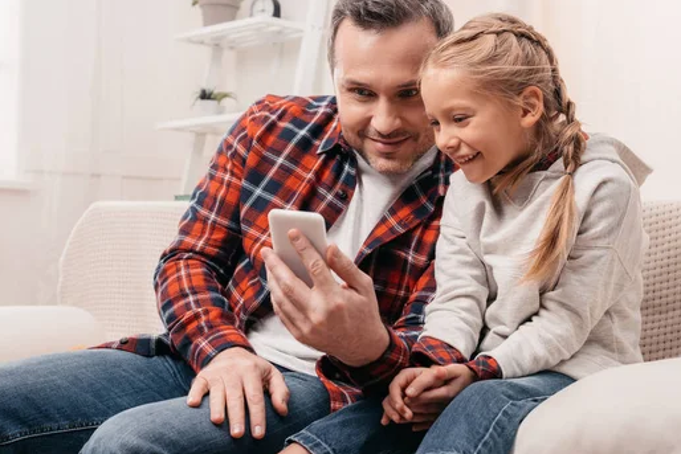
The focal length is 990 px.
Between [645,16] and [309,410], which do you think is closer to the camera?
[309,410]

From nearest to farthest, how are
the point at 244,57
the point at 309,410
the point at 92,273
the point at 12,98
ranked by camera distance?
the point at 309,410, the point at 92,273, the point at 12,98, the point at 244,57

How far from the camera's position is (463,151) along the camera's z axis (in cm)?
123

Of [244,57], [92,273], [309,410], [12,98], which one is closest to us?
[309,410]

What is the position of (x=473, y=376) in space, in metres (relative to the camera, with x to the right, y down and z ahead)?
(0.15, 0.17, 1.14)

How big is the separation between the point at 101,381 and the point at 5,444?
14 centimetres

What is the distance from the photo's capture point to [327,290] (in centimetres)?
105

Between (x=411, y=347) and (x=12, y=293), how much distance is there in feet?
7.13

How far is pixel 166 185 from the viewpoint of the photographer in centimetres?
356

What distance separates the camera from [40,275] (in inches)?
124

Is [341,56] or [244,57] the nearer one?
[341,56]

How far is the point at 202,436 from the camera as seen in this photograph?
3.53 feet

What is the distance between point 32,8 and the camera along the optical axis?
10.2ft

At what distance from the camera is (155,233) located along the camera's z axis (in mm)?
1833

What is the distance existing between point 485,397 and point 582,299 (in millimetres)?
207

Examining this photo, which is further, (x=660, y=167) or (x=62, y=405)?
(x=660, y=167)

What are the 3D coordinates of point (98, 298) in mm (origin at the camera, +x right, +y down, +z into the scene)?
(-463, 137, 1897)

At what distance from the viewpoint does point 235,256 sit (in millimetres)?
1488

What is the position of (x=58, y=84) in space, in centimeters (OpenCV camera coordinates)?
(-90, -46, 316)

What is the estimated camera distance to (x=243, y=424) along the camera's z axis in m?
1.11

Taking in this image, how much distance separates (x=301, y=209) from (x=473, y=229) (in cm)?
27

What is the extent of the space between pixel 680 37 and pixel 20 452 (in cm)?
164

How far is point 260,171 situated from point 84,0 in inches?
78.6
